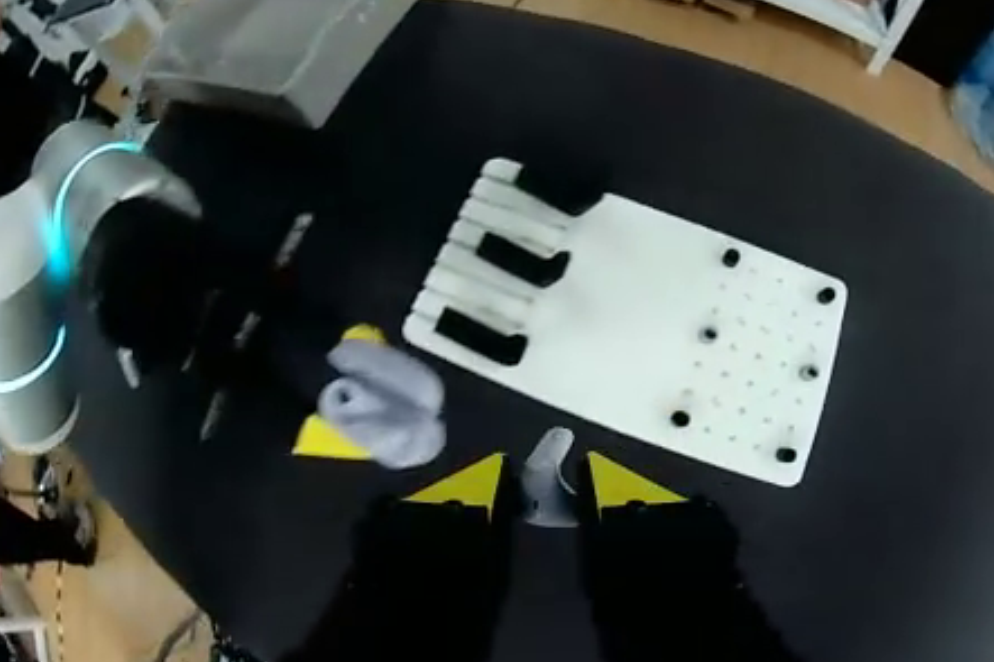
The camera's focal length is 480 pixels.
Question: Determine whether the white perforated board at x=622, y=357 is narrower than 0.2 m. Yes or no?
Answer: yes

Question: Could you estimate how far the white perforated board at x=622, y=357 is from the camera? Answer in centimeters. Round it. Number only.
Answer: 31

